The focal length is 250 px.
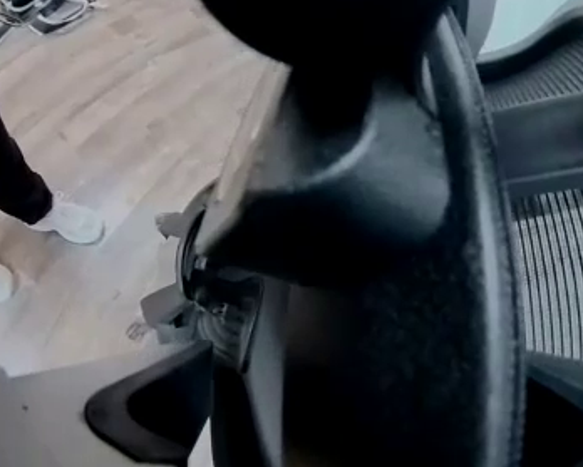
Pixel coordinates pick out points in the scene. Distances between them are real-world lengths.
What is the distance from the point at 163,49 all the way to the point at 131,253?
0.869 m

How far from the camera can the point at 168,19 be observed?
948 mm

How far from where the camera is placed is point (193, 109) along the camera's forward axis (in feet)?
3.255

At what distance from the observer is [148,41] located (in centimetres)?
89.3

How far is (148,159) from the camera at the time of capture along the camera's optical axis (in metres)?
0.874

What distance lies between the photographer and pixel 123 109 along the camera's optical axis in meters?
0.832

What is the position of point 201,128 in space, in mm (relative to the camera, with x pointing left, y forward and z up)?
(382, 1005, 433)

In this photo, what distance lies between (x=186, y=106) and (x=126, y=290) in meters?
0.741

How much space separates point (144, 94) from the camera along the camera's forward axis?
0.880 meters

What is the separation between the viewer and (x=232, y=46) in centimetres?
113.3

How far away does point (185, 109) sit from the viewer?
972 mm

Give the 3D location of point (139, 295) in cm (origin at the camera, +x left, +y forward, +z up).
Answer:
(51.1, 80.0, -20.4)

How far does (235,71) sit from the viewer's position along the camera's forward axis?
1130 millimetres

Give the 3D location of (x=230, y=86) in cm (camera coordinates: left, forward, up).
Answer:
(30.7, 110.3, 68.9)
